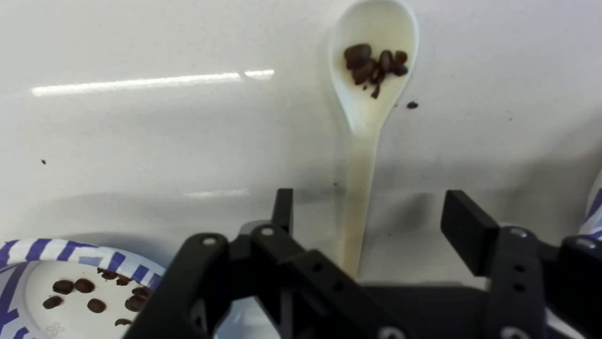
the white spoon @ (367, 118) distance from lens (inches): 6
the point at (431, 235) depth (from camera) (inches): 7
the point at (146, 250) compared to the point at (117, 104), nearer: point at (117, 104)
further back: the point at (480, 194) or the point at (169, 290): point at (480, 194)
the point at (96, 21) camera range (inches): 6
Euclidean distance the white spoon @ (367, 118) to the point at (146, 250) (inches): 6
